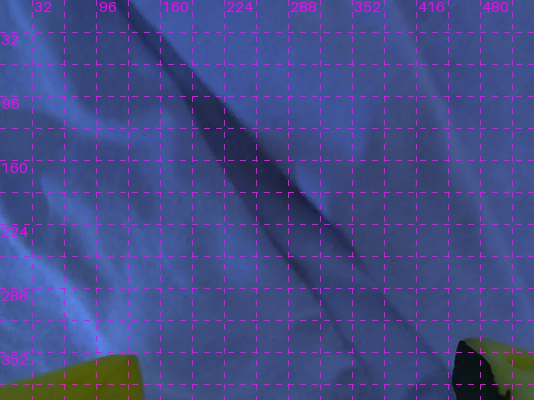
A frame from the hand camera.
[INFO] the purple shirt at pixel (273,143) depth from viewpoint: 12.1 cm.
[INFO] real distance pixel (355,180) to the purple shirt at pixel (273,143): 2.4 cm.
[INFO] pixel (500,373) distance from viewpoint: 7.4 cm.
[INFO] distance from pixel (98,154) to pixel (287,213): 5.0 cm.
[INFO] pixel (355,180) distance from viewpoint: 12.6 cm.
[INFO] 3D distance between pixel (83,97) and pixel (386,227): 8.6 cm.
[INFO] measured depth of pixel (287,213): 12.7 cm.
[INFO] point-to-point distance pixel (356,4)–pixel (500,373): 8.7 cm.
